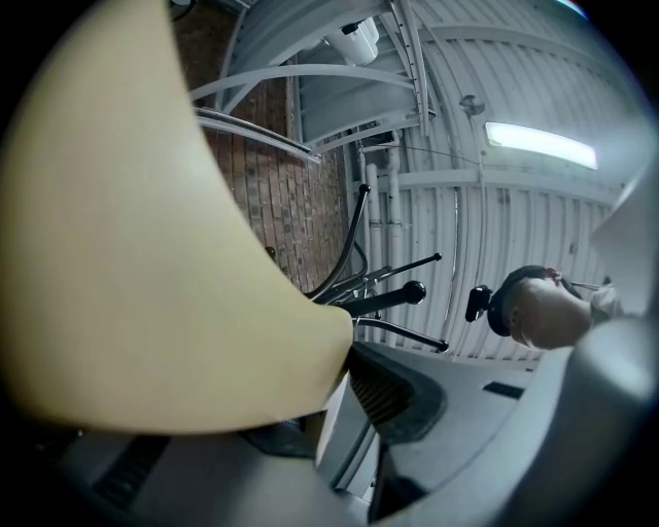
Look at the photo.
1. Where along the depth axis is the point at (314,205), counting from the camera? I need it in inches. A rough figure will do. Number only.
37
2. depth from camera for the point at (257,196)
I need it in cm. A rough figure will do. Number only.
62
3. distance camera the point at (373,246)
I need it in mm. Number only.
1250
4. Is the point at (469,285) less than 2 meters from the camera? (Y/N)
Y
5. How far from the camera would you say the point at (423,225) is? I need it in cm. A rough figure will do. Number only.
135
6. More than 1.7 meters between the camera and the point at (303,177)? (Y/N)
N
